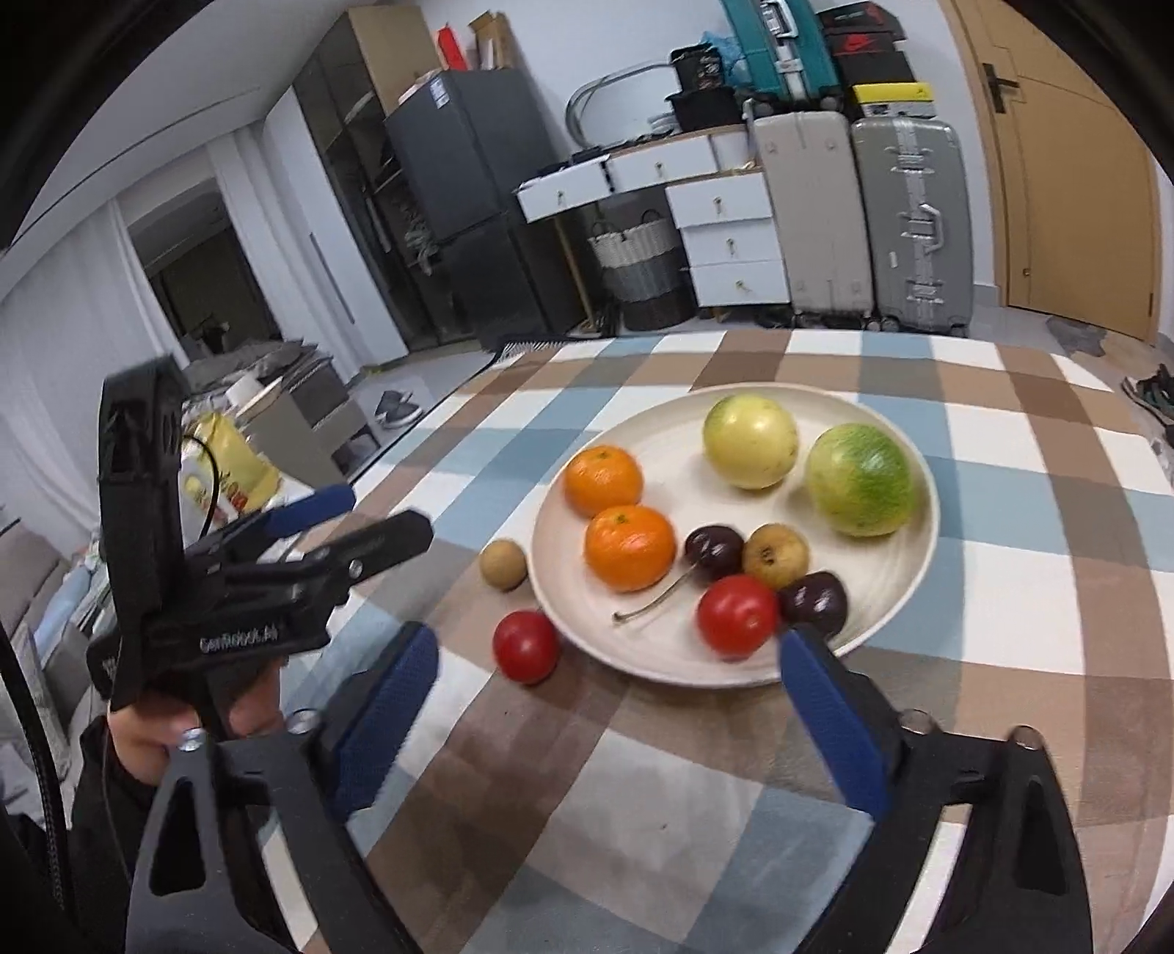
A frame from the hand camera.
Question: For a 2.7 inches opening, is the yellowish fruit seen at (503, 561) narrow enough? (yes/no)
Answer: yes

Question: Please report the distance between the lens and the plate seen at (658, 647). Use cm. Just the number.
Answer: 19.2

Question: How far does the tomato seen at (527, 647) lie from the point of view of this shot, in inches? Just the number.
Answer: 7.4

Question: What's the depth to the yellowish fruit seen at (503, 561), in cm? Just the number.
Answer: 24.6

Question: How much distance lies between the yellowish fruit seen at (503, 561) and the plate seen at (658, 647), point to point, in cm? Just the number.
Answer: 10.2

